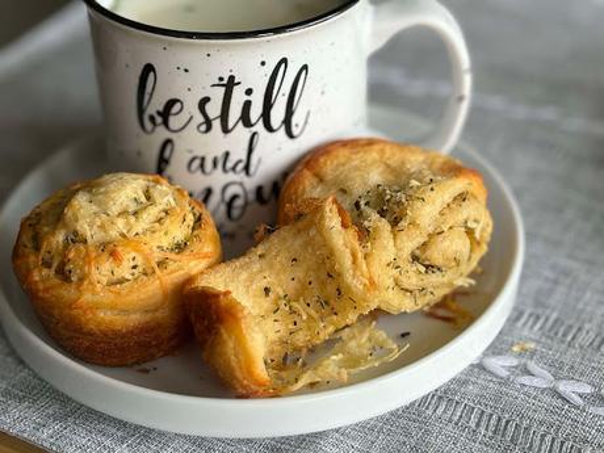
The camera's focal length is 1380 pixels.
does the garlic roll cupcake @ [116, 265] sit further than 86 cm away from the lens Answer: no
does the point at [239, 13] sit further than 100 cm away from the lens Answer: no
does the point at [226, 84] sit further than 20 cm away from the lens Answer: yes
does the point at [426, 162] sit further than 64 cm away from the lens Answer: no
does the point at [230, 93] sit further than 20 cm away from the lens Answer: yes
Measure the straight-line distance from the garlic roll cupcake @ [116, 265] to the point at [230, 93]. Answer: I'd say 7.2 cm.
